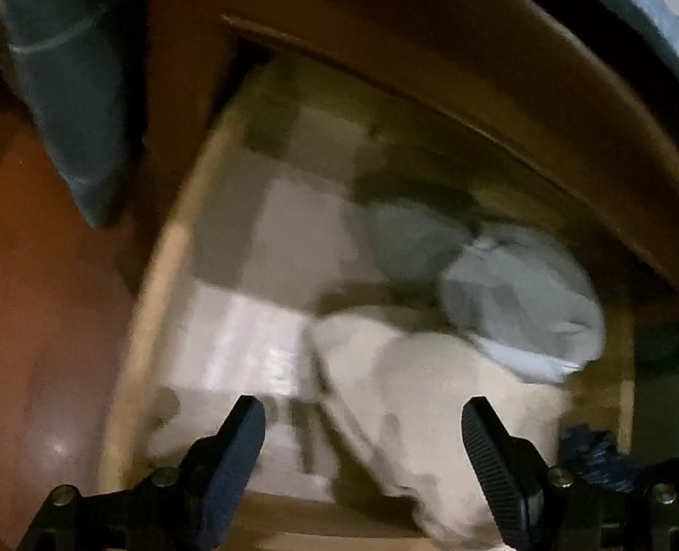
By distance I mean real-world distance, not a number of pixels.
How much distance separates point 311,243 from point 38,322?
42.0 cm

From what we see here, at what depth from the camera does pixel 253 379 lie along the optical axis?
0.739 ft

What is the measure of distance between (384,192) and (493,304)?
0.120m

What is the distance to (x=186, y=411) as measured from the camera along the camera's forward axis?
0.204m

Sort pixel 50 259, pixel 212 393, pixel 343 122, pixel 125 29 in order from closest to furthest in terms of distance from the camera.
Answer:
1. pixel 125 29
2. pixel 212 393
3. pixel 343 122
4. pixel 50 259

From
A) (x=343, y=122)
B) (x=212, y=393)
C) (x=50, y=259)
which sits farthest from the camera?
(x=50, y=259)

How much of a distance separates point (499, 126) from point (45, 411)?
56.2 cm

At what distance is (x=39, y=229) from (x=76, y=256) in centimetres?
8.3

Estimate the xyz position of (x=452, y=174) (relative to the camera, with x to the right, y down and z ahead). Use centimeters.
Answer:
(10.0, -9.1, 32.2)

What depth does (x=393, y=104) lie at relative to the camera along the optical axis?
27.1cm

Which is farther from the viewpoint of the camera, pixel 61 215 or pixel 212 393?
pixel 61 215

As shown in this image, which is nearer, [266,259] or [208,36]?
[208,36]

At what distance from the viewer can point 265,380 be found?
228 millimetres

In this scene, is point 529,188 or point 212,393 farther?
point 529,188

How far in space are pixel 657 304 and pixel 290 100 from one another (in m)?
0.377

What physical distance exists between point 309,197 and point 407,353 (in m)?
0.130

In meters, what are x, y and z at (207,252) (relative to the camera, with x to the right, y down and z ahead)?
(-0.085, -0.015, 0.234)

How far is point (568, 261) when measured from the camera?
302 millimetres

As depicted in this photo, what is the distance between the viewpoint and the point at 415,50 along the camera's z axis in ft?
0.365

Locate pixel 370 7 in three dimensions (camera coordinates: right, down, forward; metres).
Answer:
(0.009, -0.087, 0.099)

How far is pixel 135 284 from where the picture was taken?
46.0 cm

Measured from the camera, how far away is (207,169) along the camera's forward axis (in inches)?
6.94

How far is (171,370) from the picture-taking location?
20.7cm
